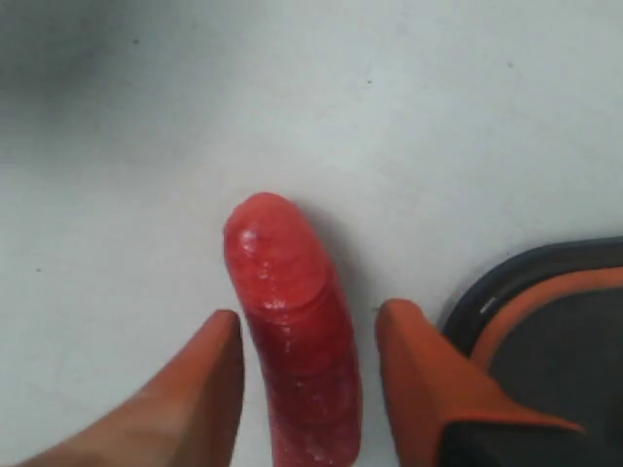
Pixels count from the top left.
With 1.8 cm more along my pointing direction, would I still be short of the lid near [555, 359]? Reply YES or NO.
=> YES
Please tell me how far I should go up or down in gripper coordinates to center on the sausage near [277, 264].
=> Move the gripper 20 mm up.
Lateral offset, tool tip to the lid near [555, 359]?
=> 83 mm to the right, more or less.
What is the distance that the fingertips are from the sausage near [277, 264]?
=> 23 mm from the fingertips.
